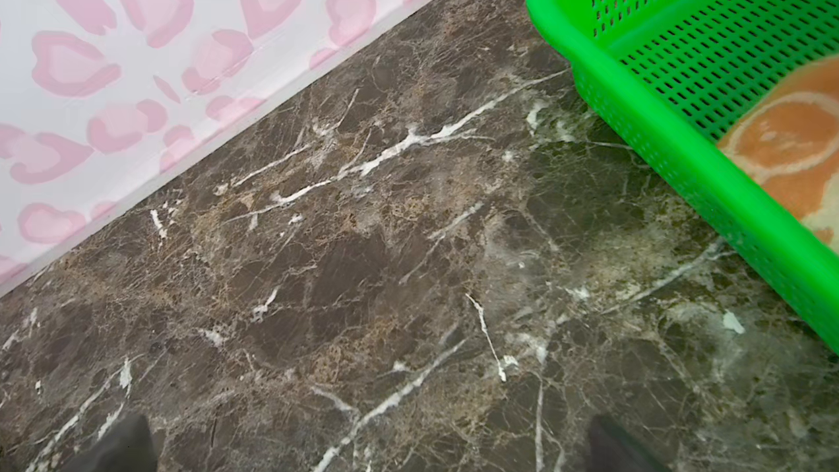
Along the approach direction, how far must the gripper still advance to reach the orange towel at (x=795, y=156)?
Answer:
About 13.1 cm.
lateral delta fingertips to the orange towel
Answer:
20.9 cm right.
on the wrist cam picture how far up or down is the orange towel from where the fingers aim
Answer:
0.5 cm up.
